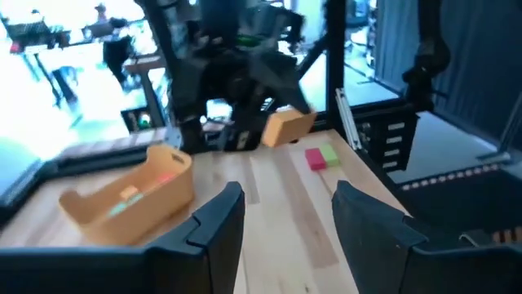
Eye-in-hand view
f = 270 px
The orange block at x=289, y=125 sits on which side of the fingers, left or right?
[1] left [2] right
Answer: 2
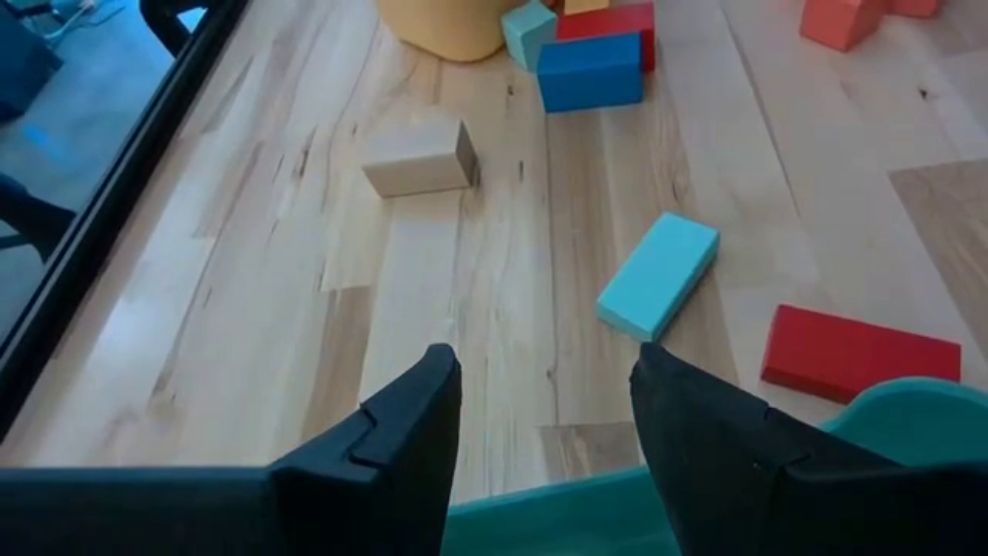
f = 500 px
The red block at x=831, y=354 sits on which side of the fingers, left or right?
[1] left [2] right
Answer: 2
